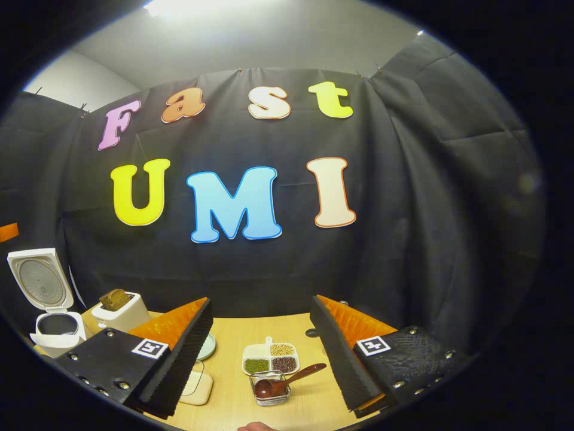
- camera depth of the spot at pixel column 405, row 237: 69 centimetres.
- lens-to-spot at pixel column 179, row 284 distance: 64 centimetres.
- depth to the spot at pixel column 320, row 178: 73 centimetres.
